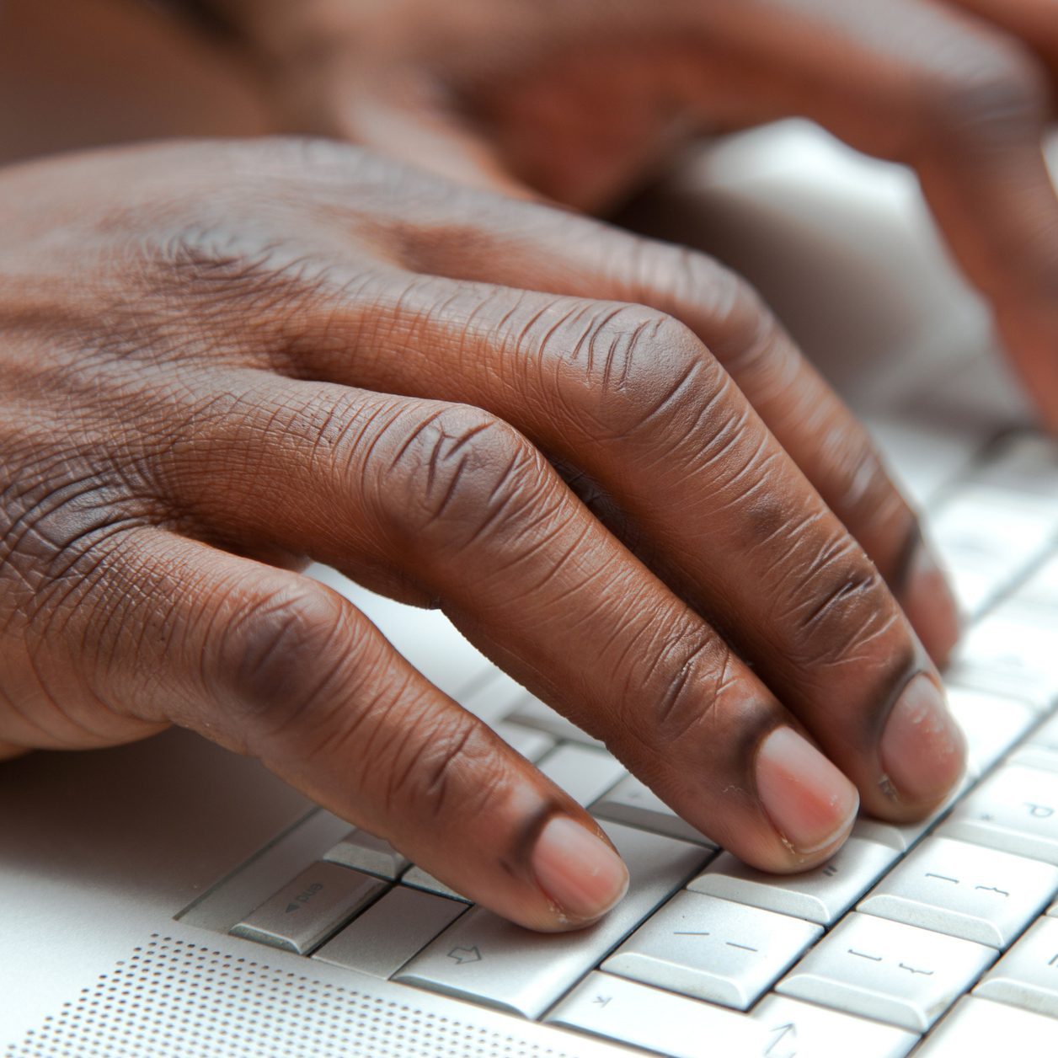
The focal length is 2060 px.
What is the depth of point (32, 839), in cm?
23.2
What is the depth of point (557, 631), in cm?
22.1
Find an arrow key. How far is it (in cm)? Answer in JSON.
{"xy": [310, 908], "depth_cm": 21.7}
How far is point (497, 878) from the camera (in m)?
0.210
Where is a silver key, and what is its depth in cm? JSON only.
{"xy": [558, 955], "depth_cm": 21.0}
